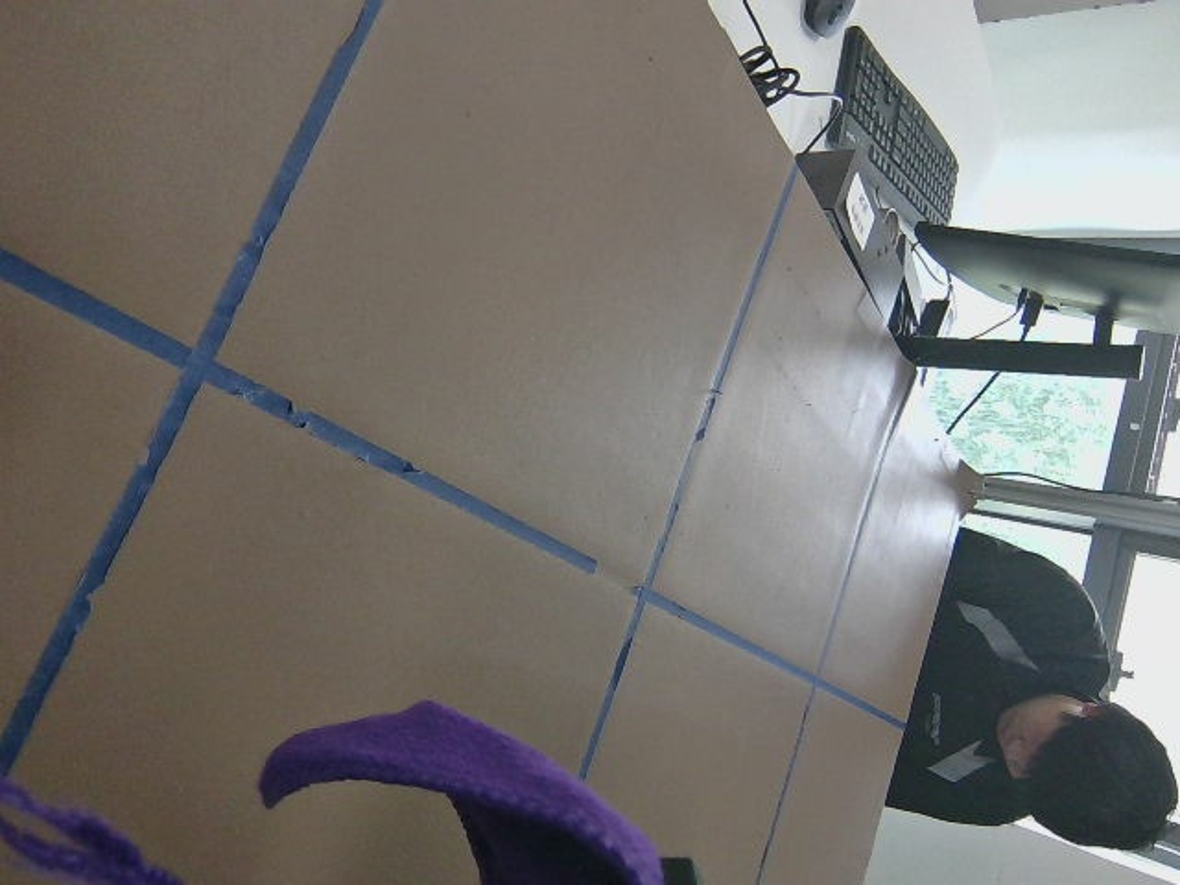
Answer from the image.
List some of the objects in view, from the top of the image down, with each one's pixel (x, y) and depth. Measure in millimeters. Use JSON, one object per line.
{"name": "black coiled cable", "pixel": [773, 82], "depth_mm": 782}
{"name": "black computer keyboard", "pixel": [919, 168], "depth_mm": 1204}
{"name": "computer monitor", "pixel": [1140, 288], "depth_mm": 867}

